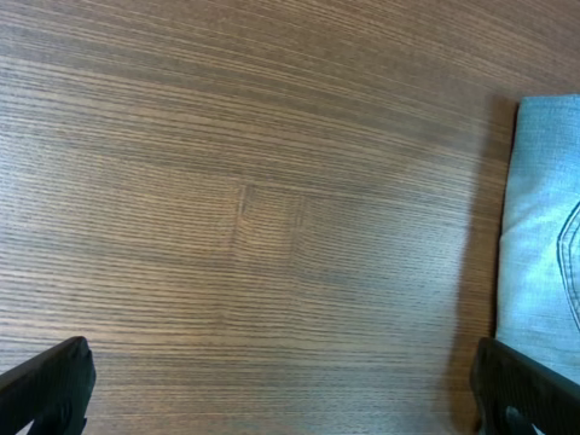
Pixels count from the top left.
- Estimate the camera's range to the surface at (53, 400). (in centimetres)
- Looks like 7.9 cm.
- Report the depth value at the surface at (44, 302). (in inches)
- It's 7.5 in away.
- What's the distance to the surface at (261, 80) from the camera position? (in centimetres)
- Roughly 21.9 cm from the viewpoint.
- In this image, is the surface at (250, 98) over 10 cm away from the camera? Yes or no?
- yes
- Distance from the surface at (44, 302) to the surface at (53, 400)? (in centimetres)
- ~13.4 cm
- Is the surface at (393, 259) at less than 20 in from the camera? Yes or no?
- yes
